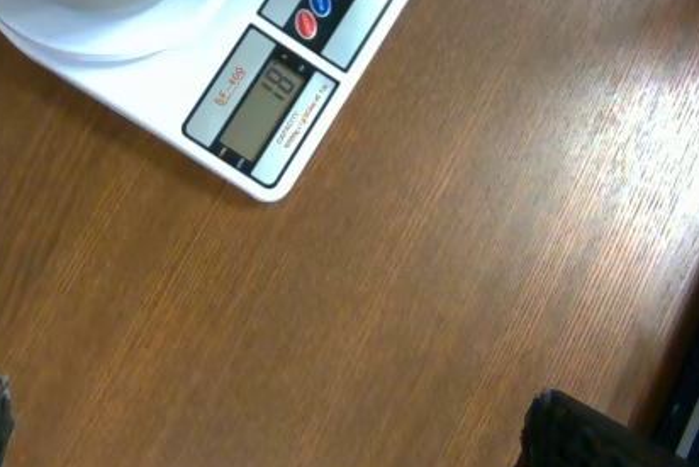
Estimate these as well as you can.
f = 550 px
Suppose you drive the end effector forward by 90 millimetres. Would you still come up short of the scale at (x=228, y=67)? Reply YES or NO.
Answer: YES
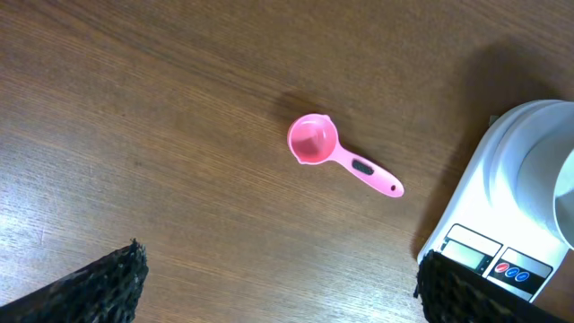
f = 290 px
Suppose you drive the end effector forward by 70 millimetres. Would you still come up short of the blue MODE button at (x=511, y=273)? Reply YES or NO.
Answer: YES
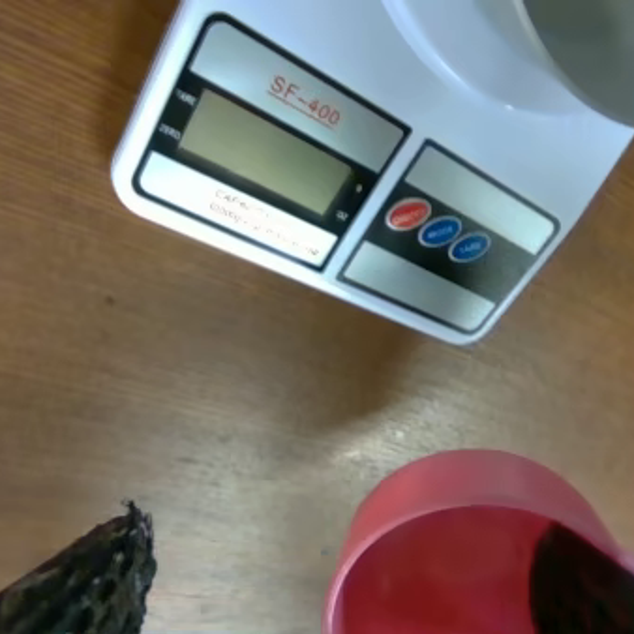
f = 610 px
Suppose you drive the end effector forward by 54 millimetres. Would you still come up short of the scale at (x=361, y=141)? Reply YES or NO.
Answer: YES
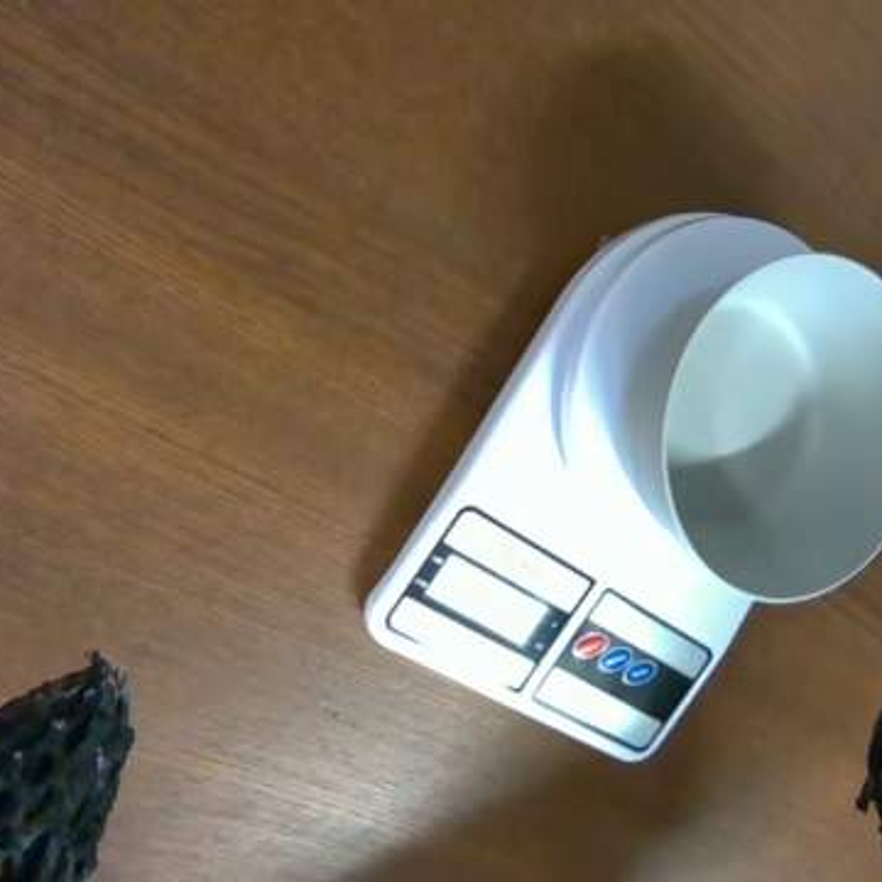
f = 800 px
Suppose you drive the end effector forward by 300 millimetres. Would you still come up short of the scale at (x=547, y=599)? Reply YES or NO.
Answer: NO
